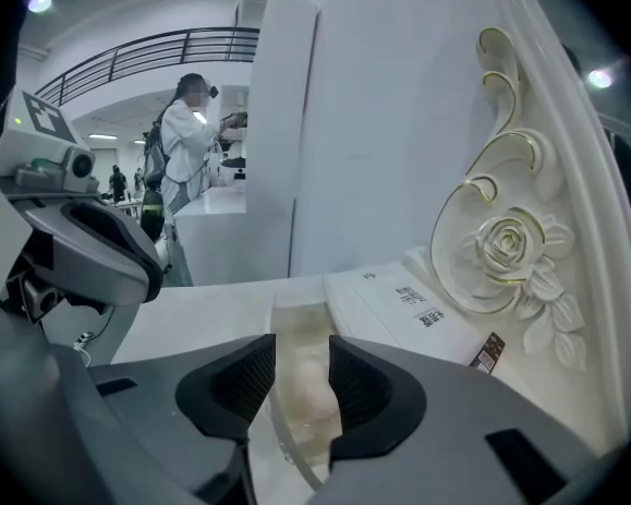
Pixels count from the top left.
Q1. the depth at point (252, 216), in cm?
A1. About 75.7 centimeters.

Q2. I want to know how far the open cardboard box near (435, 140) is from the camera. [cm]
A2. The camera can't see the open cardboard box from here.

Q3. Find a white printed box. Give the pixel, then the depth in cm.
A3. (401, 296), 17.1 centimeters

Q4. How far is point (276, 323) from where the picture was taken, in cm?
A4. About 15.6 centimeters.

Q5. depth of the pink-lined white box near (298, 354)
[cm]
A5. I can't tell, because I don't see any pink-lined white box.

Q6. For this image, determine the depth of the person near (190, 139). [cm]
A6. About 91.0 centimeters.

